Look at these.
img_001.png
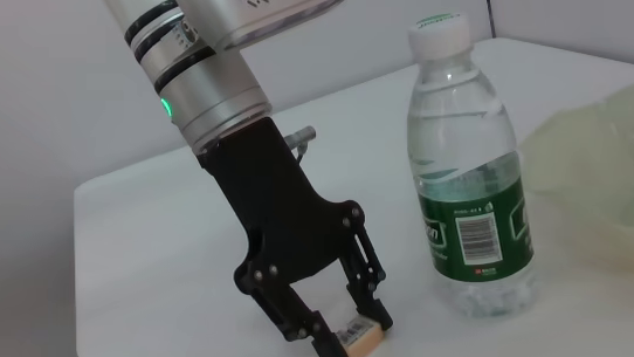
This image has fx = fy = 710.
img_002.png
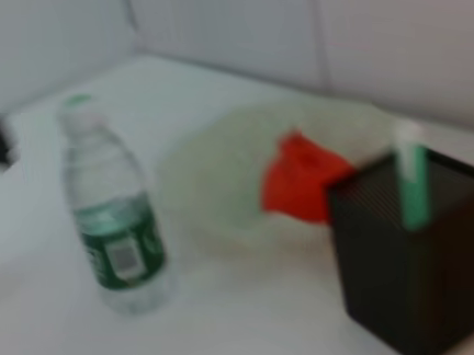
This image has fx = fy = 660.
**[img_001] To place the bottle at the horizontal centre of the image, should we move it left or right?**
left

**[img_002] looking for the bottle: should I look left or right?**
left

